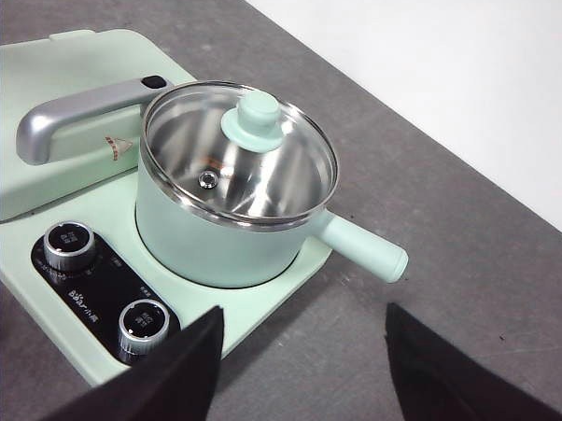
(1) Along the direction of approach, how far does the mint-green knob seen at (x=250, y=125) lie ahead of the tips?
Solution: 0.208 meters
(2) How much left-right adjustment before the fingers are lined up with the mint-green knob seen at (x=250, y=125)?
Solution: 0.040 meters to the left
